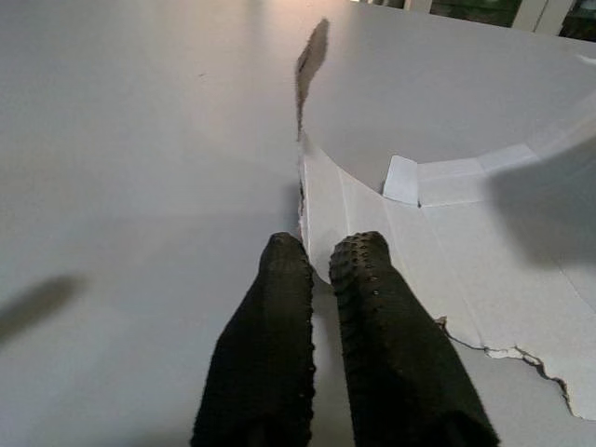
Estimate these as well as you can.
**please estimate depth for the spot at x=108, y=332**
~111mm.

**please estimate depth for the spot at x=496, y=311**
~131mm.

**please estimate depth for the spot at x=162, y=82**
~247mm.

**please estimate depth for the spot at x=26, y=366**
~102mm.

**please estimate depth for the spot at x=215, y=308**
~120mm.

**please estimate depth for the spot at x=464, y=131**
~224mm.

**How far does the camera sit from the spot at x=210, y=101?**
~231mm.

**Please estimate how far the spot at x=215, y=308 lies from the spot at x=496, y=311.**
~96mm.

